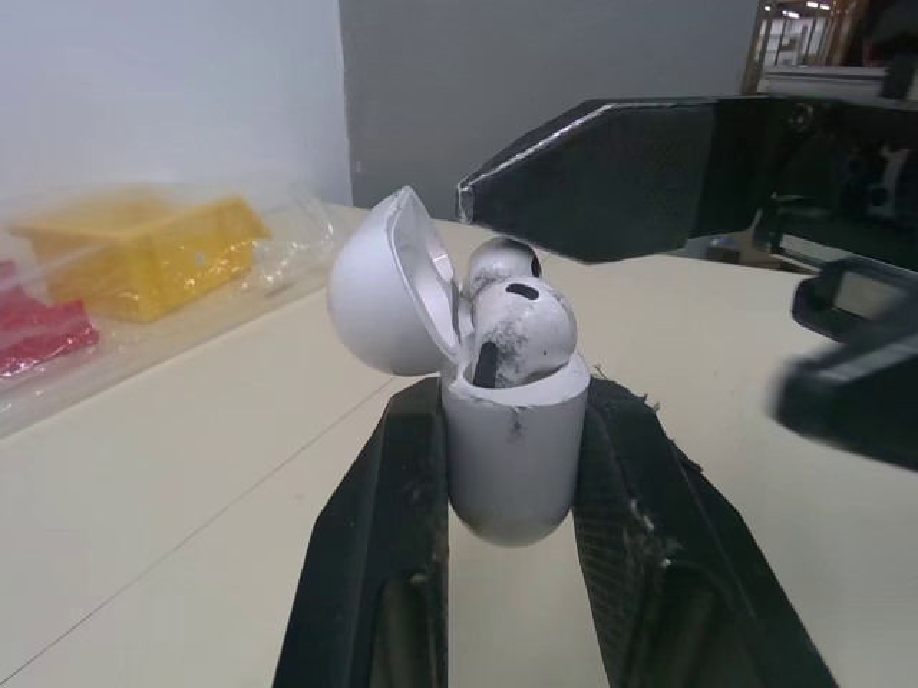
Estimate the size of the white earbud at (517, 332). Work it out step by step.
Real span ≈ 1.3 cm
Edges: (475, 333), (576, 331)
Apparent span = √((576 − 475)² + (333 − 331)²) = 101 px
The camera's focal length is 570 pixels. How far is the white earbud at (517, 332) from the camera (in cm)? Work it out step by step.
Distance from the camera = focal length × real span ÷ apparent span = 570 × 1.3 ÷ 101 = 7.3 cm
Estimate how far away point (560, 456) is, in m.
0.074
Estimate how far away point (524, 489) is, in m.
0.075
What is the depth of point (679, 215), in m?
0.104
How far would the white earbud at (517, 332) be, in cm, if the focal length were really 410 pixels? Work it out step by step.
Distance from the camera = focal length × real span ÷ apparent span = 410 × 1.3 ÷ 101 = 5.3 cm
